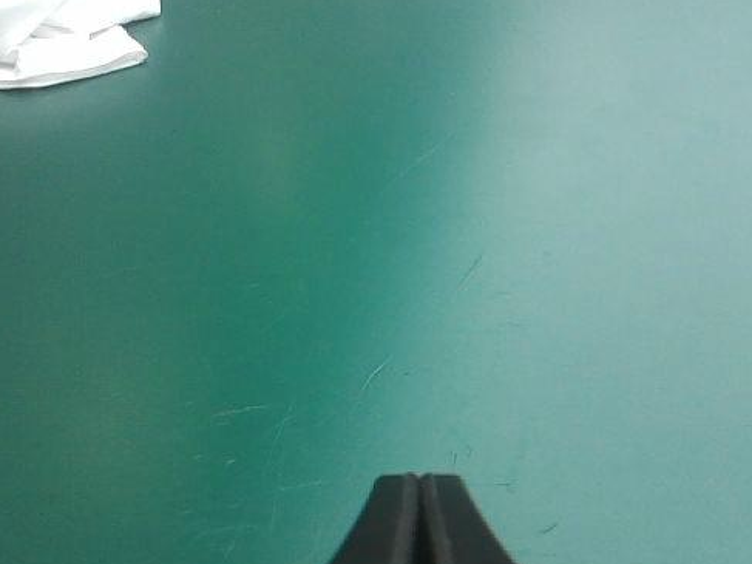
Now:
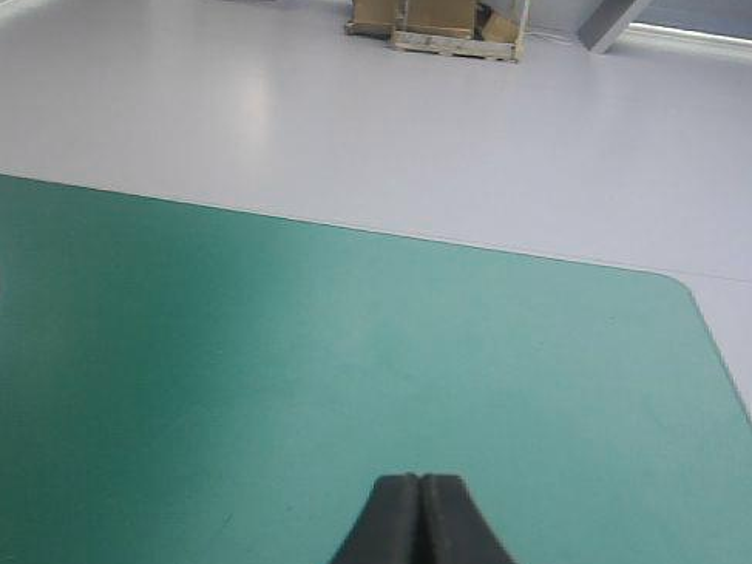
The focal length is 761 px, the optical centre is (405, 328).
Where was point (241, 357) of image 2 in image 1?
[481, 97]
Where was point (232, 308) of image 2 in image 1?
[467, 46]
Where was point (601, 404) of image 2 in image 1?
out of view
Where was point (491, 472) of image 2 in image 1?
out of view
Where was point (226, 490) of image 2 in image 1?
[472, 232]
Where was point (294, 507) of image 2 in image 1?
[551, 252]
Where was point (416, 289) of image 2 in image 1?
[691, 18]
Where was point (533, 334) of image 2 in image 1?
out of view
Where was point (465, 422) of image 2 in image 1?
out of view
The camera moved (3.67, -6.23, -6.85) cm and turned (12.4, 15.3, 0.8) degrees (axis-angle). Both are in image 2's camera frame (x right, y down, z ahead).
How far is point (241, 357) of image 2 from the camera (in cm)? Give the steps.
Match in image 1: (481, 97)
Lens distortion: small
Corrected for the turn = (481, 97) rotated by (-12.4, -15.3, -0.8) degrees = (275, 268)
Shift in y = 268 - 357 = -89 px
Pixels from centre = 268 - 328 = -60 px
Depth = (focal length * move down - pixels from centre * move ahead) / shift = (761 * (-6.23) - (-60) * (-6.85)) / (-89) = (-4741.03 - 411) / (-89) = -5152.03 / (-89) = 57.9 cm
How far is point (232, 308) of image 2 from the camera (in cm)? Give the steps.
Match in image 1: (467, 46)
Lens distortion: small
Corrected for the turn = (467, 46) rotated by (-12.4, -15.3, -0.8) degrees = (261, 221)
Shift in y = 221 - 308 = -87 px
Pixels from centre = 221 - 328 = -107 px
Depth = (focal length * move down - pixels from centre * move ahead) / shift = (761 * (-6.23) - (-107) * (-6.85)) / (-87) = (-4741.03 - 732.95) / (-87) = -5473.98 / (-87) = 62.9 cm
